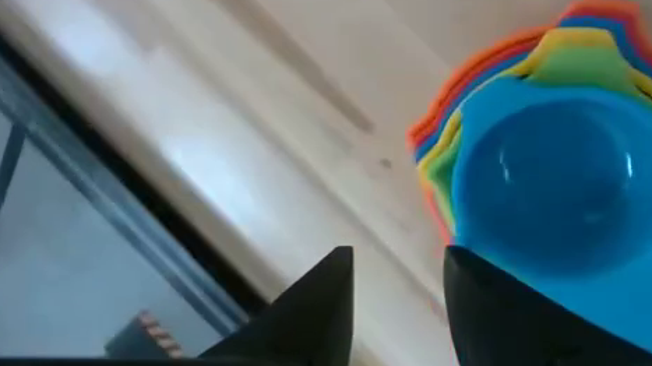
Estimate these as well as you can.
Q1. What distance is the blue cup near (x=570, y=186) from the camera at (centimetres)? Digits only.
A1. 13.3

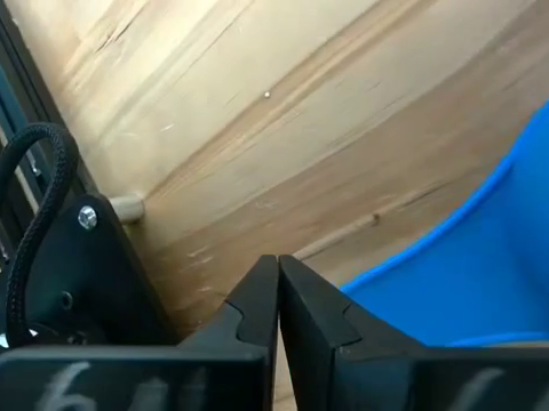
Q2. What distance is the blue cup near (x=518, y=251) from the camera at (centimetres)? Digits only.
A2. 11.2

